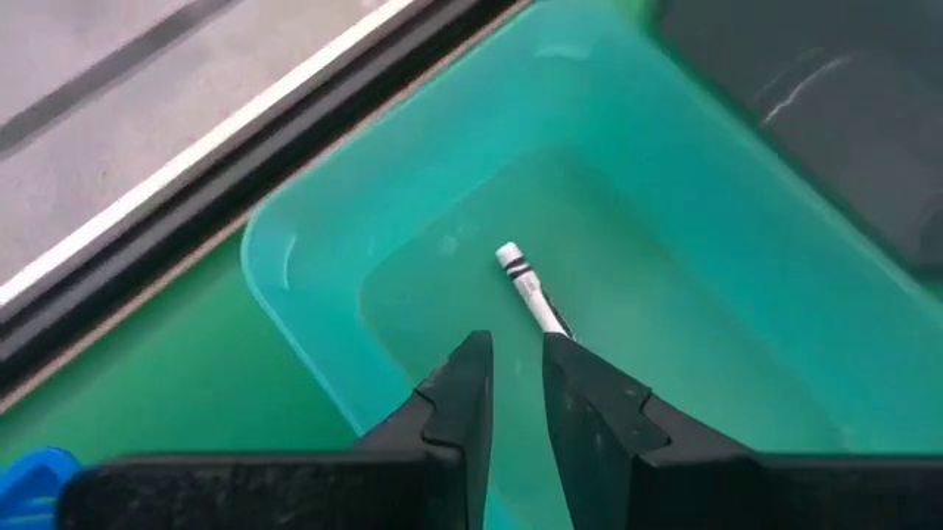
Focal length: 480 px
What is the distance that the fingertips are from the silver-grey crayon @ (526, 287)?
~69 mm

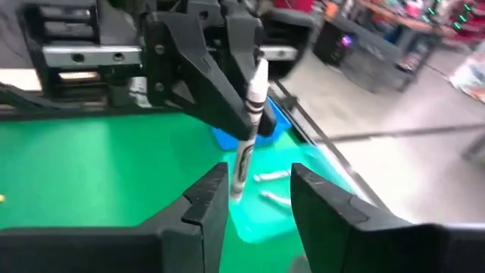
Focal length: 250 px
What is the distance that the fingertips are from the teal bin @ (261, 208)?
~309 mm

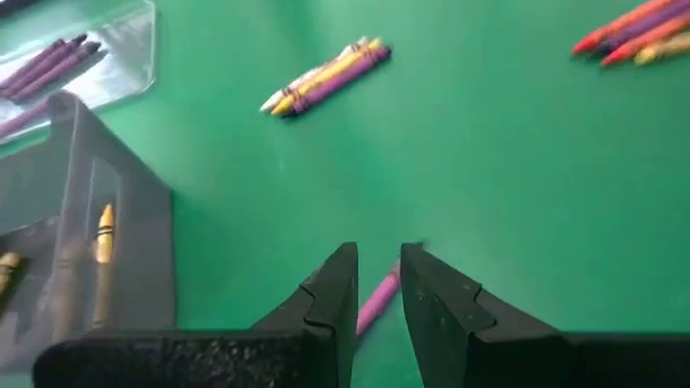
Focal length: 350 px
What is the distance that the fingertips are from the lone purple crayon @ (377, 300)?
~73 mm

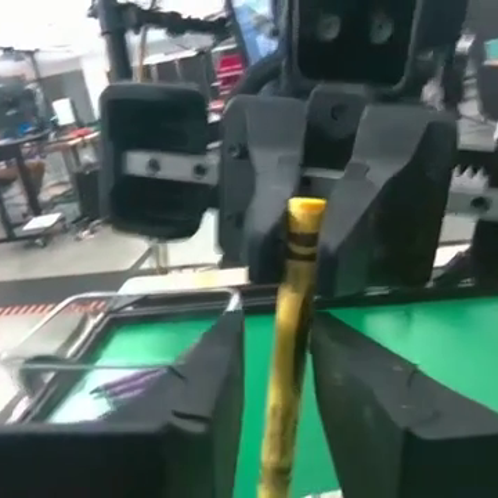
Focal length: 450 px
What is the distance that the fingertips are from the gold-yellow crayon @ (285, 345)?
~5 mm

